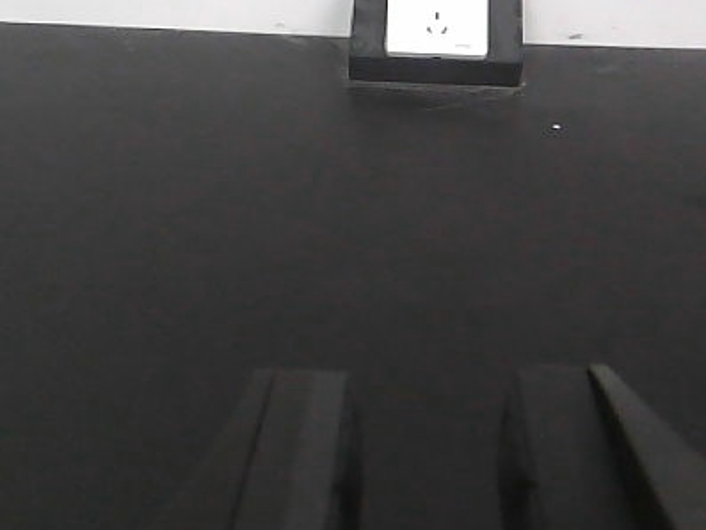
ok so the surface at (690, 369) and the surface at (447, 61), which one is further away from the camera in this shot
surface at (447, 61)
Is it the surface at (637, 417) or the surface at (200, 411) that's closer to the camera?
surface at (637, 417)
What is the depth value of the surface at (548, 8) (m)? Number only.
0.779
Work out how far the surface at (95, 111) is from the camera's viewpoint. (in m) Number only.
0.704
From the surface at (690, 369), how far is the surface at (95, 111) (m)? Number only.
0.483
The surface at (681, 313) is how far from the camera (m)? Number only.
0.509
